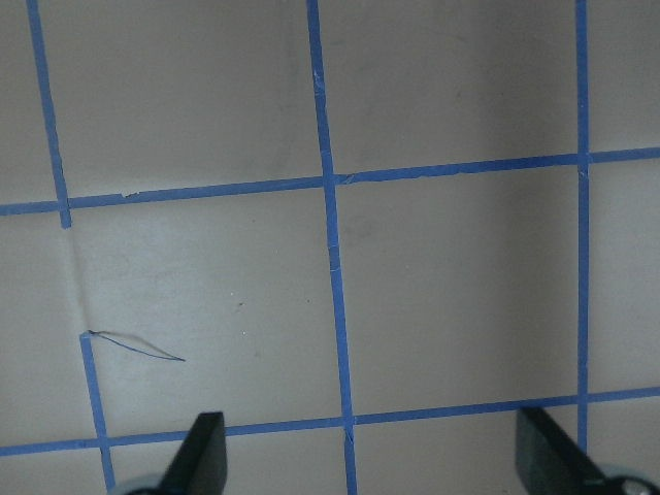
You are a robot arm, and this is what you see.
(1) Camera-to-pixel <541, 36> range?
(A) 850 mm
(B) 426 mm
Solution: (B) 426 mm
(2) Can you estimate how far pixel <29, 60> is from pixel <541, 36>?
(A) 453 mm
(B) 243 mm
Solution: (A) 453 mm
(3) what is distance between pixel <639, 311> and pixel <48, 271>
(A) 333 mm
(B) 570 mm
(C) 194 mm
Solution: (B) 570 mm
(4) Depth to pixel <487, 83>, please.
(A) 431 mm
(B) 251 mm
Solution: (A) 431 mm
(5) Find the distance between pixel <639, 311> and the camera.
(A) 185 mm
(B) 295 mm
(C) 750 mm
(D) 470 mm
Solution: (D) 470 mm
